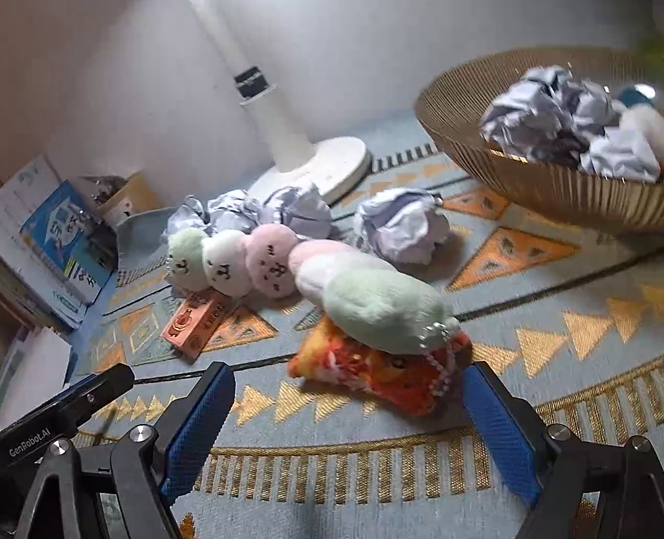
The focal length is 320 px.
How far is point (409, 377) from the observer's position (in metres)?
0.13

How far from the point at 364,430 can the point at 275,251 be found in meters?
0.12

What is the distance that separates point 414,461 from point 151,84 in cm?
52.9

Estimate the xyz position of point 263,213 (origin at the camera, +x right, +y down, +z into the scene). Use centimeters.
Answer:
(-5.2, -4.2, 24.0)

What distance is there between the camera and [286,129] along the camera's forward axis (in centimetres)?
34.0

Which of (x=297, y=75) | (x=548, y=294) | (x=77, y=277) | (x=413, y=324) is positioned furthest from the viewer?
(x=77, y=277)

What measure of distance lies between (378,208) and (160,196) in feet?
1.50

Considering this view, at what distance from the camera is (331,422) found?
0.494ft

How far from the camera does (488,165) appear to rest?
131 millimetres

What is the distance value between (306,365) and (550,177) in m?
0.14

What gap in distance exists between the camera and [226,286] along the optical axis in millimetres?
229

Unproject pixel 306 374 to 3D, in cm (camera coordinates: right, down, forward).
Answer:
(-1.4, 5.5, 16.2)

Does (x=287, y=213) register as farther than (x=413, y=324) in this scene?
Yes

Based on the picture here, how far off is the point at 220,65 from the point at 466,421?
460 millimetres

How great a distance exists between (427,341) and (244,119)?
1.345 feet

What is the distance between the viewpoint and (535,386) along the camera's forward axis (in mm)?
115

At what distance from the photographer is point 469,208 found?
215 millimetres

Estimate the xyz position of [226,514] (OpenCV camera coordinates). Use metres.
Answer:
(-0.060, 0.133, 0.132)

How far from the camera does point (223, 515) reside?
0.13 m

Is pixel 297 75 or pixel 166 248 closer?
pixel 297 75

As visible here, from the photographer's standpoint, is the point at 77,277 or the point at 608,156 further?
the point at 77,277

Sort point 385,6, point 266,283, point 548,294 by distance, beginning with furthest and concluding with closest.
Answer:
point 385,6 > point 266,283 > point 548,294

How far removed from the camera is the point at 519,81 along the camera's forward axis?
235mm
